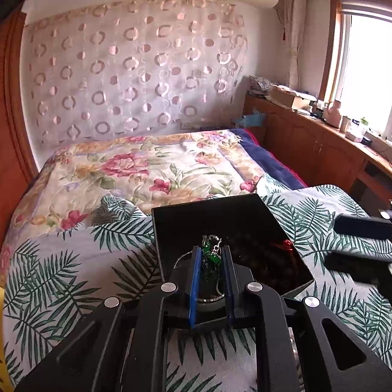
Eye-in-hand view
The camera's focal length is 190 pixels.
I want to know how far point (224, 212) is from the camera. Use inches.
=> 8.6 inches
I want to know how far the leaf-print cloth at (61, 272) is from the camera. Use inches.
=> 7.1 inches
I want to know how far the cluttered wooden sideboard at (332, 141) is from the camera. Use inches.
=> 40.7 inches
